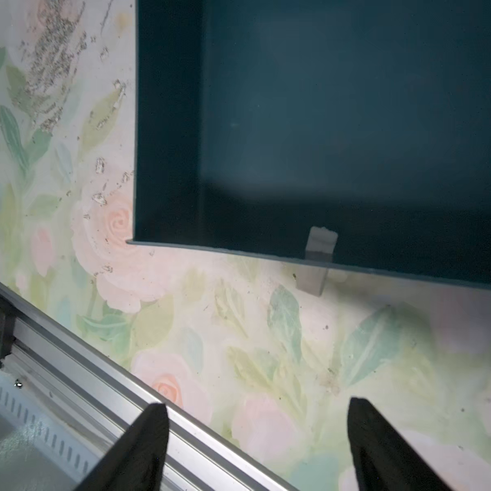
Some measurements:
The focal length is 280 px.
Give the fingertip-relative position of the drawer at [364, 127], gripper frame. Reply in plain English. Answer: In gripper coordinates, the offset from the fingertips to the drawer at [364, 127] is 6.2cm to the right, 7.8cm up and 10.1cm forward.
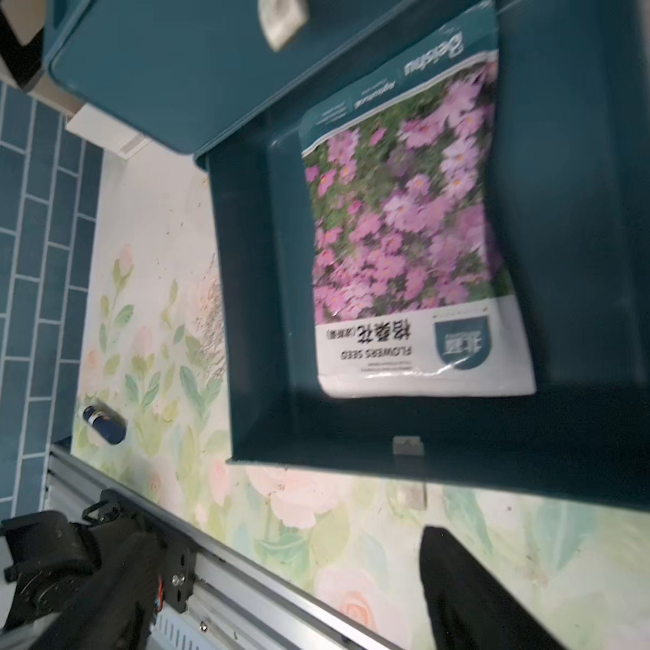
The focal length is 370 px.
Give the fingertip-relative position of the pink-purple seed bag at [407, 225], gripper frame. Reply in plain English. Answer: In gripper coordinates, the offset from the fingertips to the pink-purple seed bag at [407, 225] is 6.6cm to the right, 5.1cm up and 13.0cm forward.
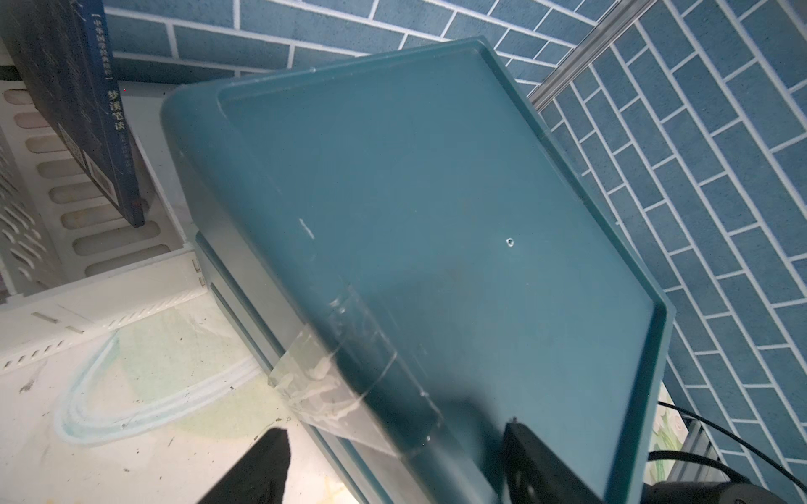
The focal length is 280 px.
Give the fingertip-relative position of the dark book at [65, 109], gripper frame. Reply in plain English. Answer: In gripper coordinates, the offset from the fingertips to the dark book at [65, 109] is 22.6cm to the left, 9.0cm up and 15.5cm forward.
